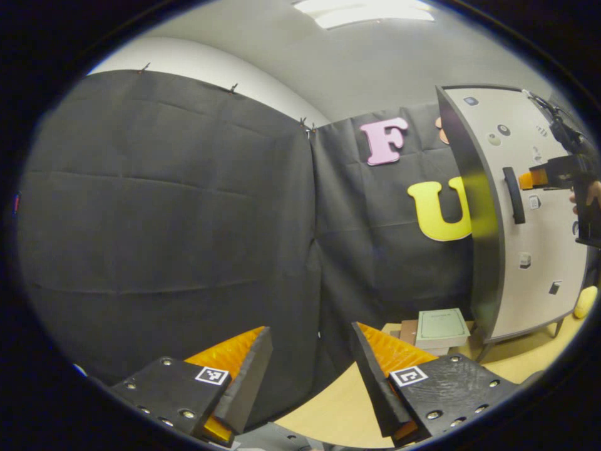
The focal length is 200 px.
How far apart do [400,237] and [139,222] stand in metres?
1.053

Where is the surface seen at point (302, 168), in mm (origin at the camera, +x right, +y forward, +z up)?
(7, 1178, 393)

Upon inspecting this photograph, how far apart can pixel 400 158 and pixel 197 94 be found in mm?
1103

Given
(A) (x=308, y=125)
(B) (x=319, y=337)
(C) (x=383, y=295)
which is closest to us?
(C) (x=383, y=295)

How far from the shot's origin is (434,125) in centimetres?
81.2

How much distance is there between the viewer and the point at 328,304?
1.013 meters

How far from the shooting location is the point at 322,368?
2.998ft

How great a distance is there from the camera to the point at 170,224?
0.550 metres

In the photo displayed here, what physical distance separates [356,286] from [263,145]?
38.15 inches

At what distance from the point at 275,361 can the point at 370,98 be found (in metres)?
3.335

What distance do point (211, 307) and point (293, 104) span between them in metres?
2.449

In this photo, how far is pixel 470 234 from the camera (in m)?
0.642

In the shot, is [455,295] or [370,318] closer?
[455,295]

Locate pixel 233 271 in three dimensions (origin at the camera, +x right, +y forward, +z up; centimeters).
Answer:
(-25.3, 70.7, -19.5)

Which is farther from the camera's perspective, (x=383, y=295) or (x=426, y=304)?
(x=383, y=295)

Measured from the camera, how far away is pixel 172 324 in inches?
18.52

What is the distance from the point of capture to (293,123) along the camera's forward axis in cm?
124.4

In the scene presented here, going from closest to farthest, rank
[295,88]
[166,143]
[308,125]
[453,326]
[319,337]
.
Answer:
[453,326] → [166,143] → [319,337] → [308,125] → [295,88]

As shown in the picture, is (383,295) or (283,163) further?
(283,163)

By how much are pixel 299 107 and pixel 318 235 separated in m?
2.039

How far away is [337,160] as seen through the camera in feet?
3.745

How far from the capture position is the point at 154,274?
47.5 centimetres

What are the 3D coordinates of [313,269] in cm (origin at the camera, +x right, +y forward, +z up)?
(7.0, 103.8, -26.7)
